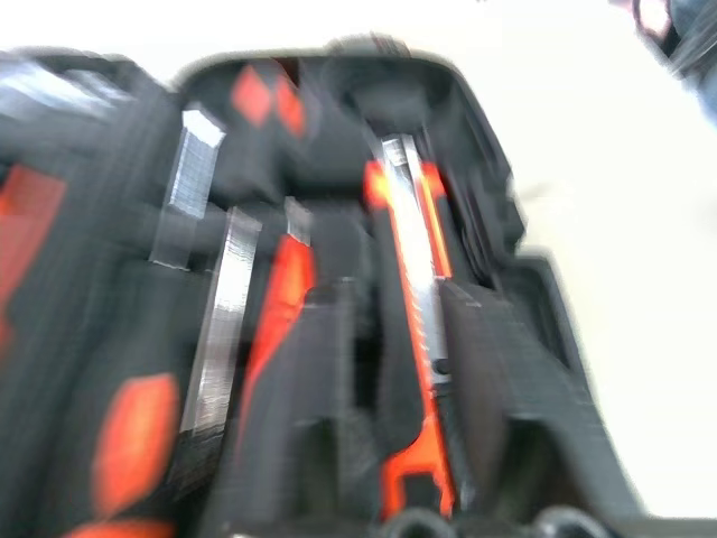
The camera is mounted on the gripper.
does the camera sit more than 30 centimetres from the knife near [409, 303]
(yes/no)
Answer: no
Point [323, 381] — depth? (in centimetres) Round it. Write numbers in words.
Answer: seven centimetres
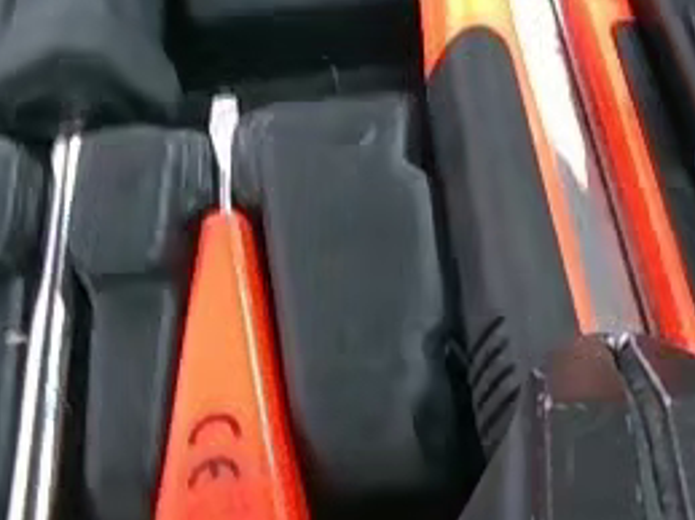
does the camera sit more than 6.4 centimetres from the utility knife near [546, 127]
(yes/no)
Answer: yes
Point [291, 491] — depth? (in centimetres) Round it. Write numbers in words.
Answer: eleven centimetres
